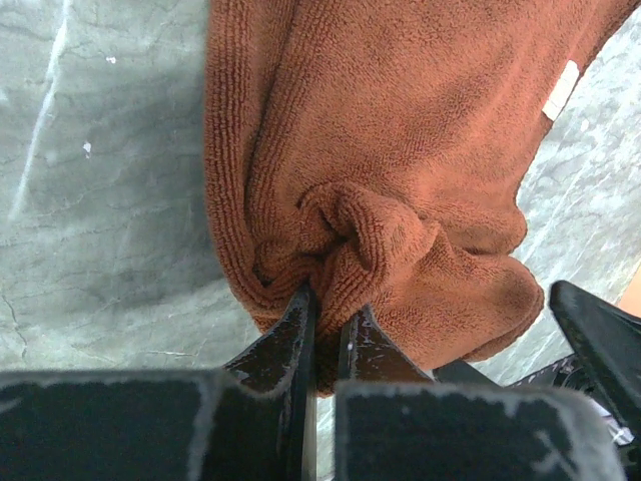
Q1. Tell me the distance between the spot at (x=486, y=141) and the spot at (x=468, y=52). In cm, please. Roughly is fine.
A1. 4 centimetres

Q2. Which is nearest the camera out of the spot at (x=442, y=242) and the spot at (x=349, y=81)?
A2. The spot at (x=349, y=81)

Q3. Would you say the spot at (x=105, y=318) lies more than 30 centimetres from where the camera is? Write 1 for yes and 0 for no.
A3. 0

Q4. camera to the spot at (x=468, y=52) distance pls
In cm, please. Roughly is fine.
A4. 15 centimetres

Q5. Out of the spot at (x=376, y=282) and the spot at (x=486, y=141), which is closer in?
A5. The spot at (x=376, y=282)

